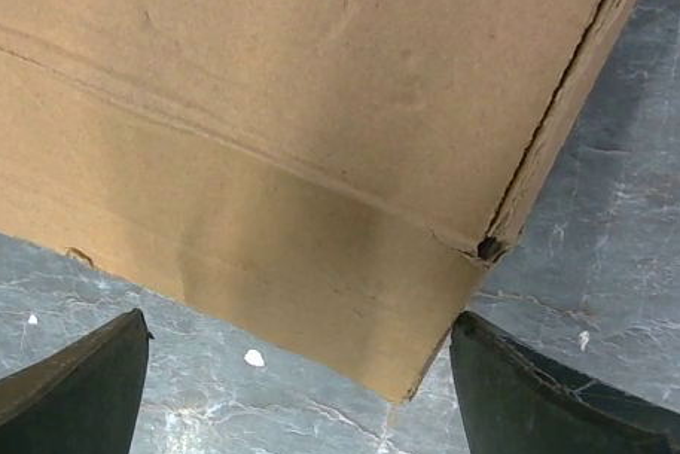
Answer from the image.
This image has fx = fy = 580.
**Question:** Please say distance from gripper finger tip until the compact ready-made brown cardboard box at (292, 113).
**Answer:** About 55 mm.

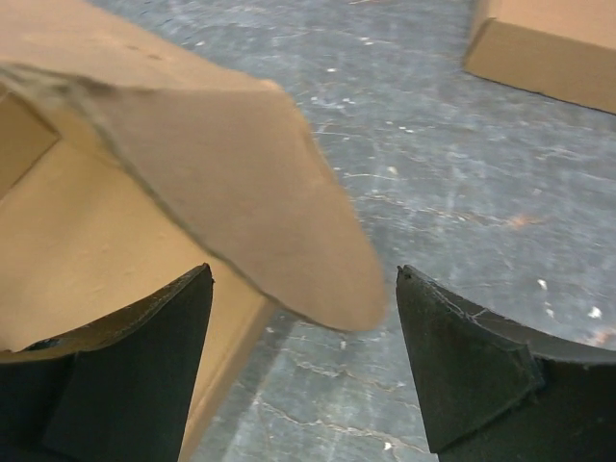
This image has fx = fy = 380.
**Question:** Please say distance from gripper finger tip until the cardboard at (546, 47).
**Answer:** About 332 mm.

